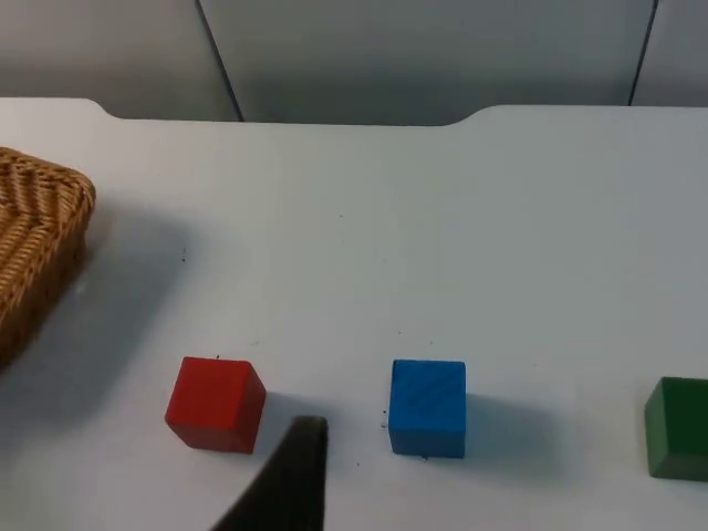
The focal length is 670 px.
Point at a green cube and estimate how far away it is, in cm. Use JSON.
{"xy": [677, 443], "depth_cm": 40.4}
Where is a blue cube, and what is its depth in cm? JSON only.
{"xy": [427, 407], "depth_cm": 43.3}
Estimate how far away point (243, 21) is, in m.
0.64
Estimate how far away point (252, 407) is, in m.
0.48
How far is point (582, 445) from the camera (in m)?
0.46
